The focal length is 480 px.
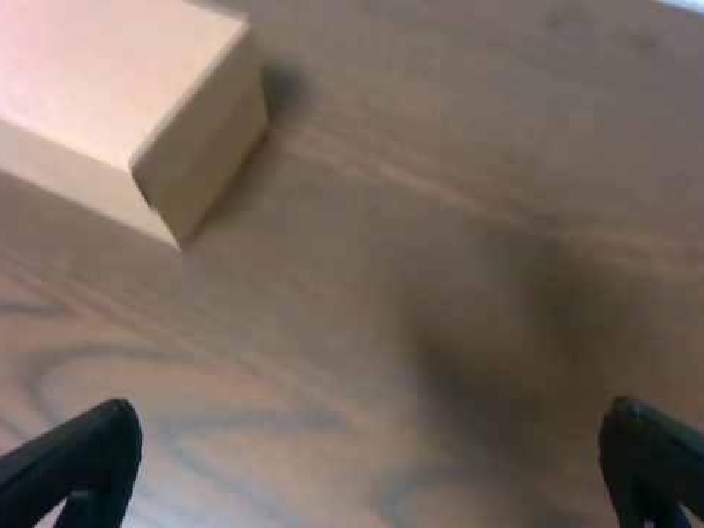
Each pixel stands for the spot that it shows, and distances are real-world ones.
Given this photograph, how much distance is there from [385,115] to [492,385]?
239 millimetres

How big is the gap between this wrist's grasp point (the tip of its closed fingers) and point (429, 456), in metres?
0.22

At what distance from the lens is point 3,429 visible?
0.29 metres

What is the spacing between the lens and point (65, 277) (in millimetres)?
337

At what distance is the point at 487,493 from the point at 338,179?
0.24 meters

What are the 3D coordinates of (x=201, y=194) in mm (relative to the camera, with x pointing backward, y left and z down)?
(-339, 106, -49)

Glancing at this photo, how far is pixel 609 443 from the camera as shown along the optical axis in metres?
0.09

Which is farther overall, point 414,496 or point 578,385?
point 578,385

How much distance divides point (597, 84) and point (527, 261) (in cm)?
21.1

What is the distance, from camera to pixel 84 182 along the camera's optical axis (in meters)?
0.31

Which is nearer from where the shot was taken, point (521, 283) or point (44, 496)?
point (44, 496)

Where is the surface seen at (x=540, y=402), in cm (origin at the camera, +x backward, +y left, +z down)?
(-30.9, -12.4, 9.1)

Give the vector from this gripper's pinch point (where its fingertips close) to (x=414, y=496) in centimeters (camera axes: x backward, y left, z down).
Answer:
(-18.9, -3.5, 10.5)

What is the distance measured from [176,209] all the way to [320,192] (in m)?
0.11

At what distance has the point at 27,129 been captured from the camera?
10.60 inches

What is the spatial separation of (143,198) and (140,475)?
0.16 metres

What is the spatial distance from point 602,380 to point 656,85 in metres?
0.30

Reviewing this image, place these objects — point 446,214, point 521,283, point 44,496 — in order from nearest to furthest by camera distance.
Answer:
1. point 44,496
2. point 521,283
3. point 446,214

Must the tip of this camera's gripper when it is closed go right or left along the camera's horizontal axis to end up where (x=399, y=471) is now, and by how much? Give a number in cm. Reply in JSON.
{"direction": "right", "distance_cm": 2.7}

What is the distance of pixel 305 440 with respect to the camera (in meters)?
0.30

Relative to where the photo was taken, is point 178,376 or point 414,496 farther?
point 178,376

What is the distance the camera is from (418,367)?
1.041 ft

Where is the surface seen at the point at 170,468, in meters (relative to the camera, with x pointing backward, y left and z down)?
(-0.287, 0.108, 0.123)

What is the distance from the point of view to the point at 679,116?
0.42 metres

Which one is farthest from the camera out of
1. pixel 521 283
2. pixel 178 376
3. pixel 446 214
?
pixel 446 214

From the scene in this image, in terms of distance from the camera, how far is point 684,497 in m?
0.07

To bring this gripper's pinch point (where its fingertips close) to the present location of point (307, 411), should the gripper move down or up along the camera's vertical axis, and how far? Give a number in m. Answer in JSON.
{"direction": "down", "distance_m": 0.059}
